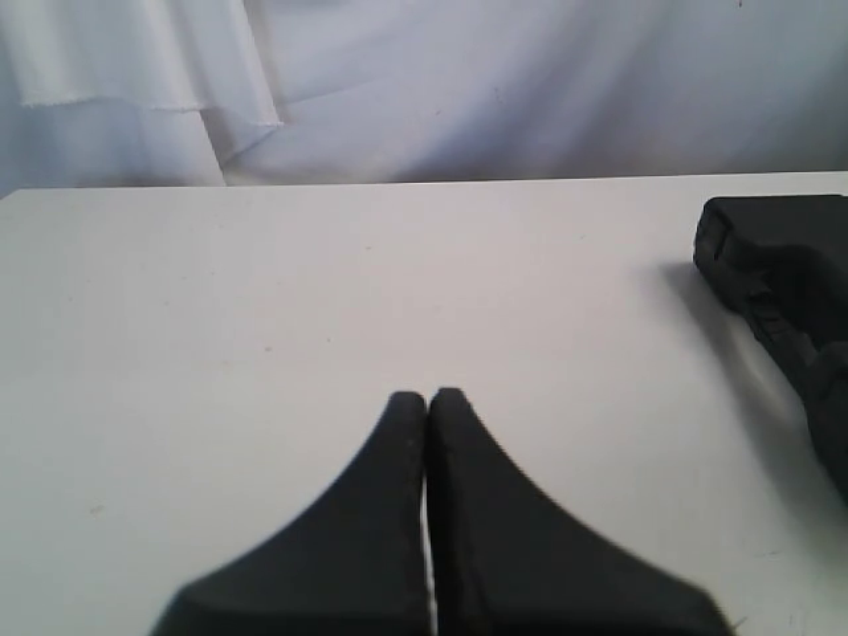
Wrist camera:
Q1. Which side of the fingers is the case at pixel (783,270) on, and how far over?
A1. Right 0.234 m

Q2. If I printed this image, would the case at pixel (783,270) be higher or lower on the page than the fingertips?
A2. Higher

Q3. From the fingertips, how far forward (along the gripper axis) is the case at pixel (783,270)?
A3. About 0.305 m

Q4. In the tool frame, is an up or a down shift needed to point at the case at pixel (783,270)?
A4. Down

